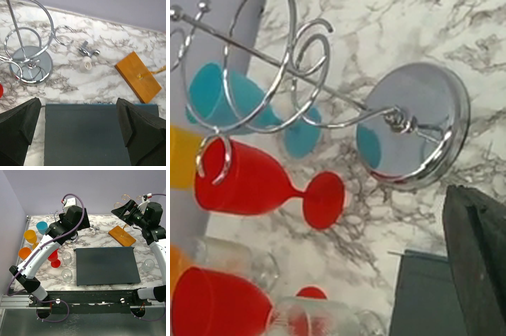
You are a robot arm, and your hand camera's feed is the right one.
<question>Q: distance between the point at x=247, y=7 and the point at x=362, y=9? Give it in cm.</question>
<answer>Approx. 30.4 centimeters.</answer>
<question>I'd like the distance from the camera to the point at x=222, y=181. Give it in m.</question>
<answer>Approx. 0.586 meters.</answer>
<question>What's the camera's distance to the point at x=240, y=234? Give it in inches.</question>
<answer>Approx. 32.8 inches.</answer>
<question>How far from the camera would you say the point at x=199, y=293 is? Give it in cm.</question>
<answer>Approx. 57.7 centimeters.</answer>
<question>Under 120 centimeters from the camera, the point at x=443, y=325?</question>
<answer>Yes.</answer>
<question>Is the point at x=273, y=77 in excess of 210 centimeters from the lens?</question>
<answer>No.</answer>
